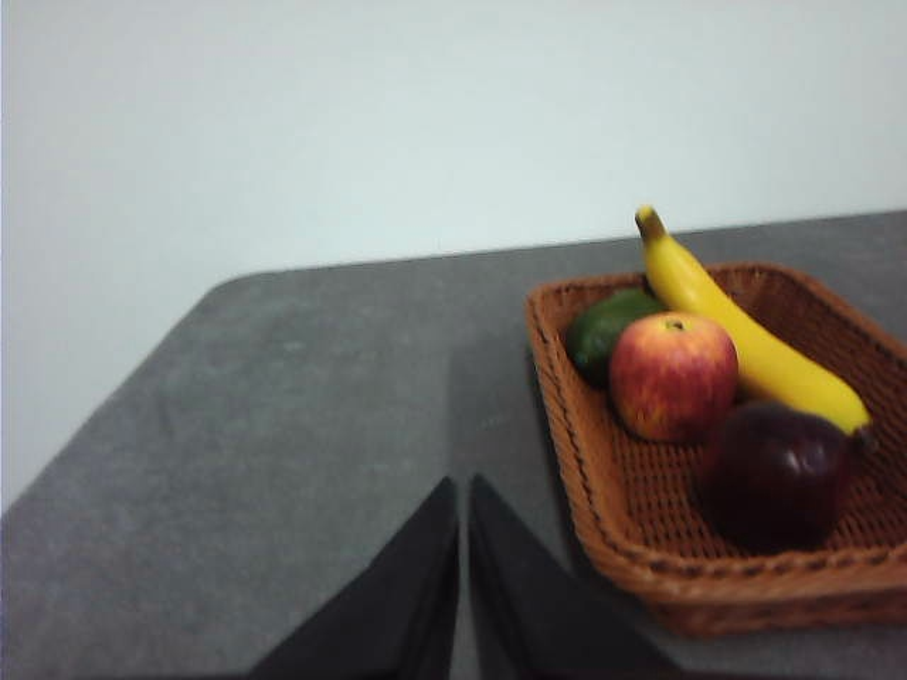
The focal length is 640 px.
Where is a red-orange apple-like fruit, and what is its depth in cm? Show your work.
Location: (675, 357)
Edge pixels: (673, 312), (673, 441)
Size in pixels = 441 − 312 = 129 px
Actual size ≈ 7.2 cm
Distance from the camera = focal length × actual size ÷ size in pixels = 640 × 7.2 ÷ 129 = 35.7 cm
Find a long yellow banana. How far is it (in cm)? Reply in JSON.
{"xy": [775, 371], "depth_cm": 36.1}
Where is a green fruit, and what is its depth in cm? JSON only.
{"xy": [593, 332], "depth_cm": 41.2}
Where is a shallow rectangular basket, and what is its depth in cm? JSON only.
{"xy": [644, 531], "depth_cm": 31.3}
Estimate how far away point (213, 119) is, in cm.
66.6
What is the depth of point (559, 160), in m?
0.70
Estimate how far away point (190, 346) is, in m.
0.58
